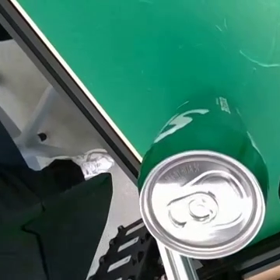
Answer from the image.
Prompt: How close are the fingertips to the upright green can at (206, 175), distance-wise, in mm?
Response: About 7 millimeters.

